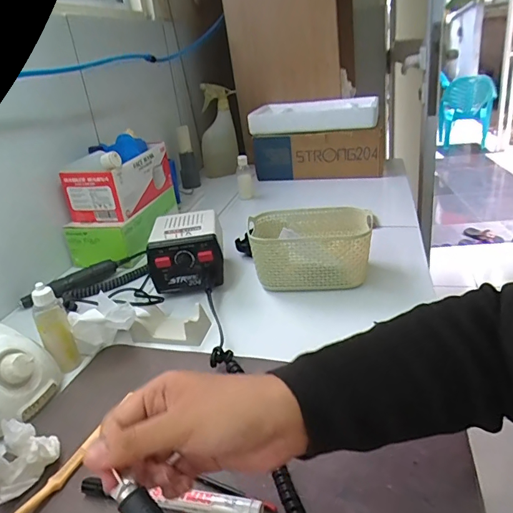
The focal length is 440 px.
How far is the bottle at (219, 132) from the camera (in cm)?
120.2
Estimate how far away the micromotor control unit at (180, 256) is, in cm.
66.1
